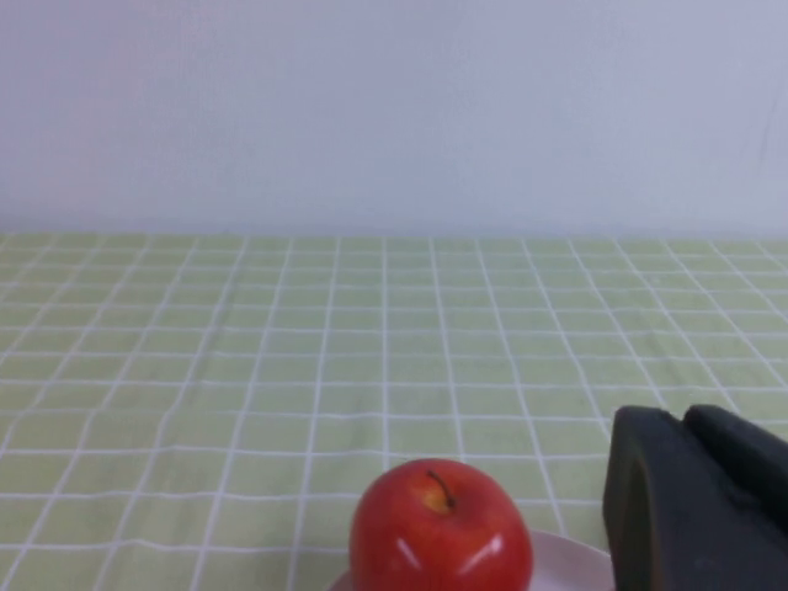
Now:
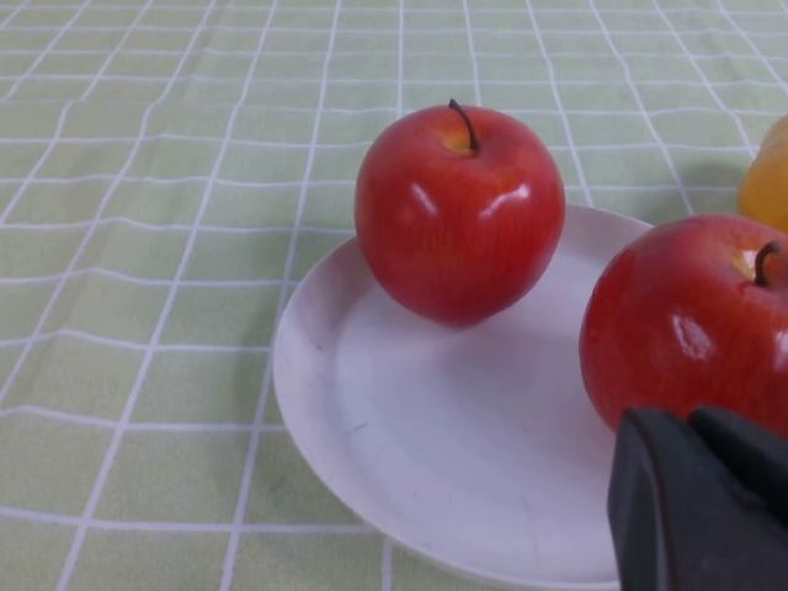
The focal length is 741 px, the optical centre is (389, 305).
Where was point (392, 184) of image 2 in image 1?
[383, 541]
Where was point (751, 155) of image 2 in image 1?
hidden
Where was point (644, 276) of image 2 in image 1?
out of view
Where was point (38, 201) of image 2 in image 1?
[61, 520]
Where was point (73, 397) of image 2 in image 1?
out of view
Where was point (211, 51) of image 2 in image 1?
[219, 353]
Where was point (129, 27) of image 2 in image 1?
[147, 329]
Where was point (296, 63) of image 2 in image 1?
[294, 365]
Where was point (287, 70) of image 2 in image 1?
[286, 373]
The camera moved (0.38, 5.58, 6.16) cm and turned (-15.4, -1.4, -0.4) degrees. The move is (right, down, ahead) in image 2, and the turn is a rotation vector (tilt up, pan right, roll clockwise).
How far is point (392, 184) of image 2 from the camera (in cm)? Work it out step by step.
Match in image 1: (383, 541)
Lens distortion: small
Corrected for the turn = (383, 541) rotated by (15.4, 1.4, 0.4) degrees = (400, 334)
Shift in y = 334 - 184 = 150 px
Pixels from centre = 334 - 305 = 29 px
Depth = (focal length * move down - pixels from centre * move ahead) / shift = (741 * 5.58 - 29 * 6.16) / 150 = (4134.78 - 178.64) / 150 = 3956.14 / 150 = 26.4 cm
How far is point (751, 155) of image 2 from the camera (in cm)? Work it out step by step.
Match in image 1: hidden, so can't triangulate
Depth by eye: about 40.7 cm
